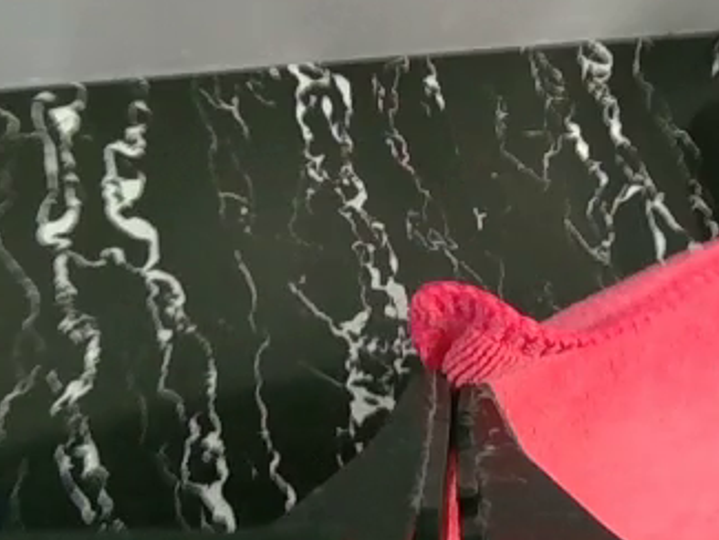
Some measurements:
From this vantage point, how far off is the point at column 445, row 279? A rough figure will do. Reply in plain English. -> About 56 cm from the camera.
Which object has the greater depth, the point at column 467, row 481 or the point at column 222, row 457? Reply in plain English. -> It's the point at column 222, row 457.
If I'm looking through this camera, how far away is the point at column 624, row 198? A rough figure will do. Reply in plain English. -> About 60 cm.
